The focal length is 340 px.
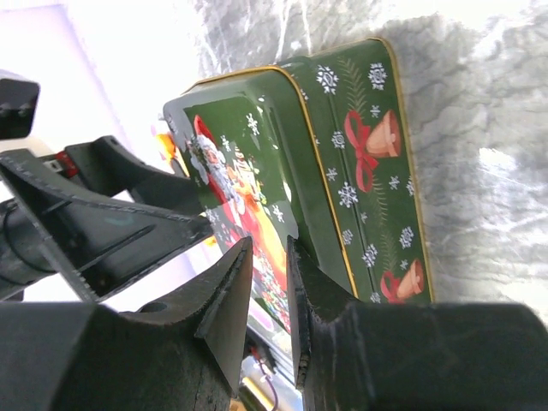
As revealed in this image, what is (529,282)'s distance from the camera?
0.475 feet

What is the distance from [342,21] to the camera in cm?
16.1

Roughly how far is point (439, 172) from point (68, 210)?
0.207m

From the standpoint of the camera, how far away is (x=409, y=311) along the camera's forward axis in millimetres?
33

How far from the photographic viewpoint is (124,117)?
0.699m

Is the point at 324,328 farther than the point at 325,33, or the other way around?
the point at 325,33

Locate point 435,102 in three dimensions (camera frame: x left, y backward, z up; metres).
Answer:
(-0.066, -0.142, 0.043)

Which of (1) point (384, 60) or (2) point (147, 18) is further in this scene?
(2) point (147, 18)

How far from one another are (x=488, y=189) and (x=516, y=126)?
0.030m

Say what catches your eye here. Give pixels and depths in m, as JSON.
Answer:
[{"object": "green tin", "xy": [368, 154], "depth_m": 0.146}]

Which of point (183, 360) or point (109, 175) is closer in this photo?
point (183, 360)

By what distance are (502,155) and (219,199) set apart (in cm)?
15.8

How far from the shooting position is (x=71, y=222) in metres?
0.203

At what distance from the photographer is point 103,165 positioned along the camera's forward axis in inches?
11.29

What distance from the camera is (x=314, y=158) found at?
133mm

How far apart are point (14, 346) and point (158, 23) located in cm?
37.6

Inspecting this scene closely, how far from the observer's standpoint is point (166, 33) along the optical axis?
0.332 meters

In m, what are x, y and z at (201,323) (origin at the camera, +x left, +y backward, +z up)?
(0.017, -0.073, -0.026)
